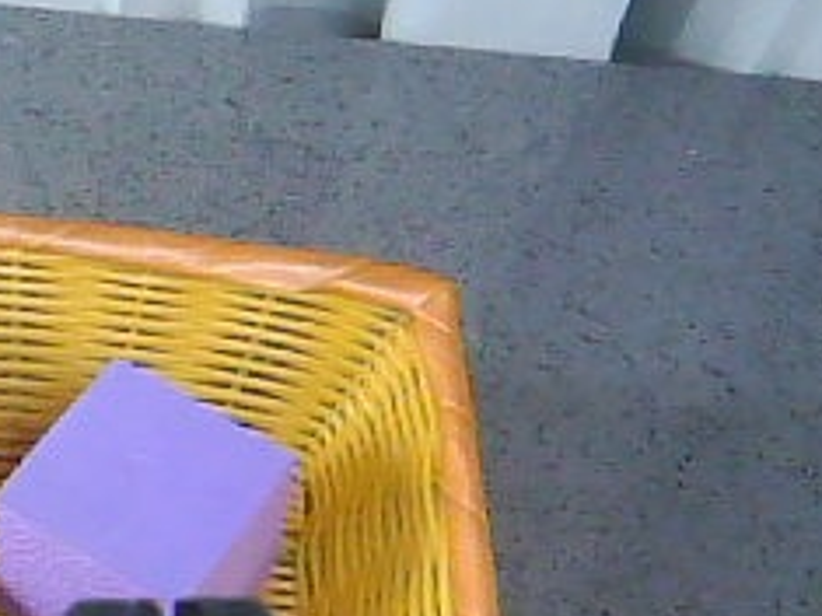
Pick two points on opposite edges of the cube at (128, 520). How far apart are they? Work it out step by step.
Real span ~ 7.7 cm
Edges: (25, 458), (256, 596)
Span in the image = sqrt((256 - 25)**2 + (596 - 458)**2) = 269 px
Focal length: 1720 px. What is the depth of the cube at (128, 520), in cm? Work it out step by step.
Distance from the camera = focal length * real span / span in the image = 1720 * 7.7 / 269 = 49.2 cm
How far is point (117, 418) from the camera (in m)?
0.470
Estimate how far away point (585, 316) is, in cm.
61.0
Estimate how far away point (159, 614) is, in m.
0.110
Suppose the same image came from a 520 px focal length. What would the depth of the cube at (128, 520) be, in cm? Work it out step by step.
Distance from the camera = focal length * real span / span in the image = 520 * 7.7 / 269 = 14.9 cm
